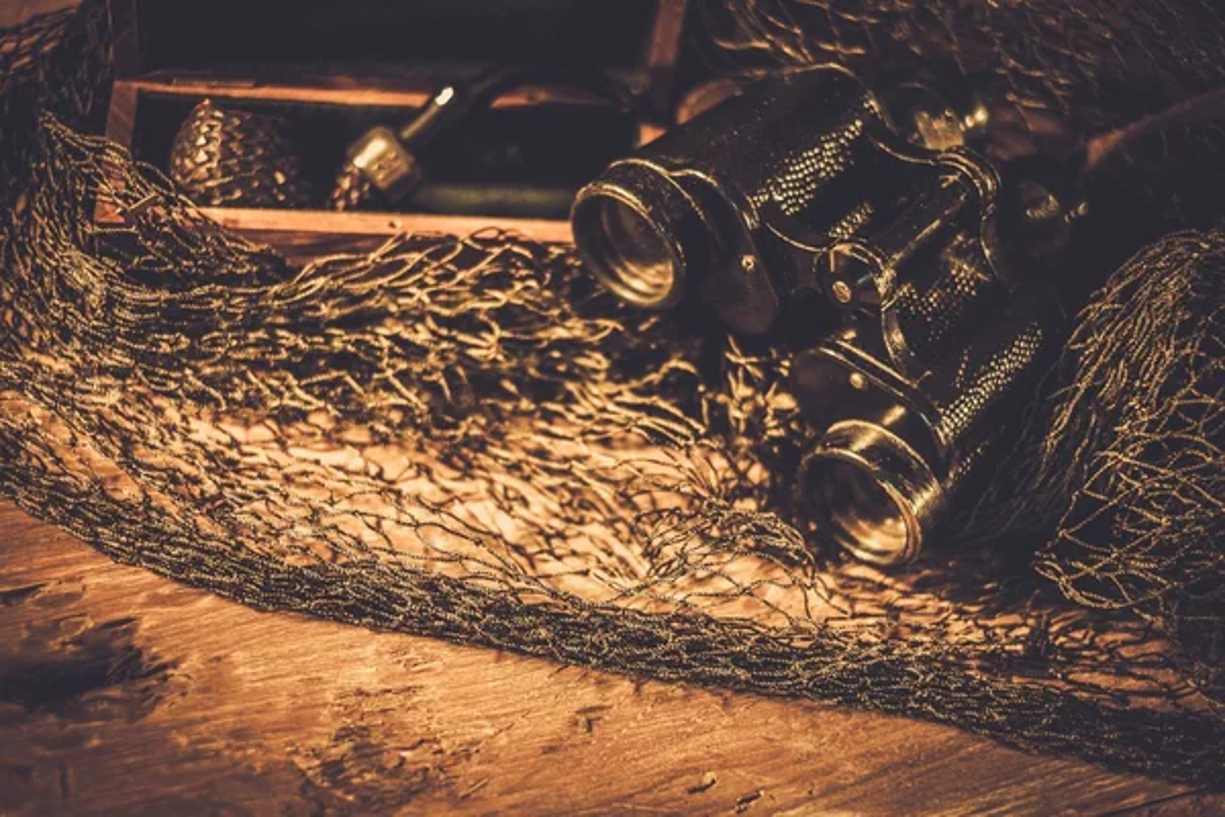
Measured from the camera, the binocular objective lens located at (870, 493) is 55 centimeters away.
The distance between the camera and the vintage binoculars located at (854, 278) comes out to 54 centimeters.
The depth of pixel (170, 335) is 57 centimeters.
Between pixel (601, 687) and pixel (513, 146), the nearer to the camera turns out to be pixel (601, 687).
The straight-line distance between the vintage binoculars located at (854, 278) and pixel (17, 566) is 27 centimeters.
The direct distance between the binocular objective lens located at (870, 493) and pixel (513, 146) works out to 19 centimeters.
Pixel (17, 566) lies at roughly 53 centimeters from the camera.
